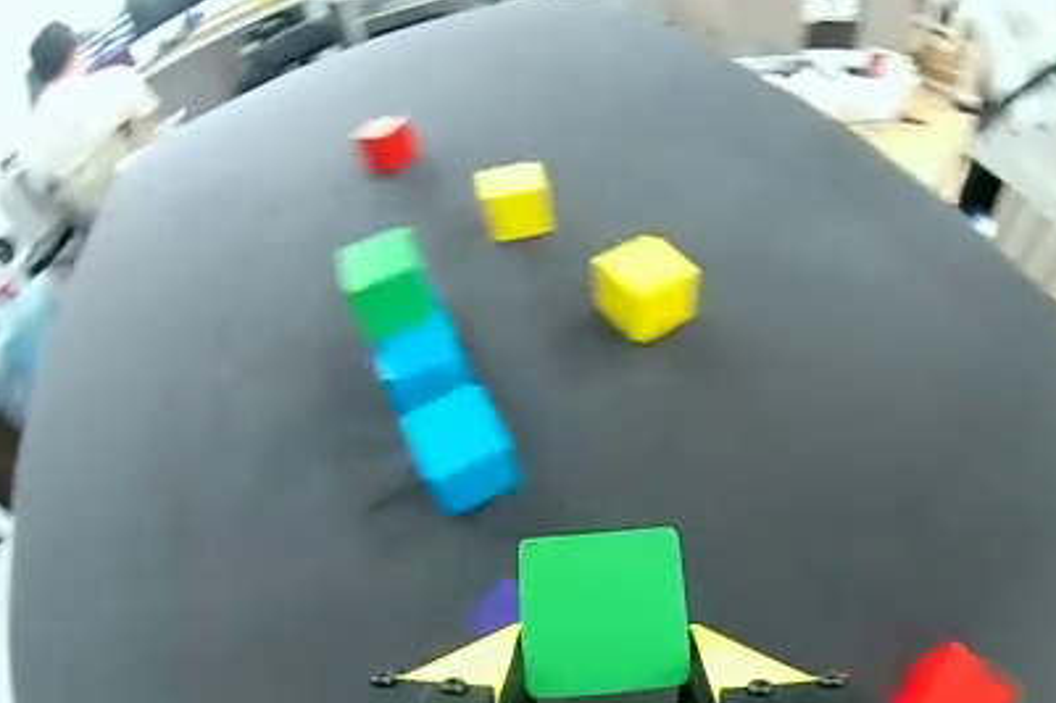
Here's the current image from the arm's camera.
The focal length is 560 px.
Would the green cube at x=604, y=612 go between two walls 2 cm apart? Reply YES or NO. NO
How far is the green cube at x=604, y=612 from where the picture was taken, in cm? 10.0 cm
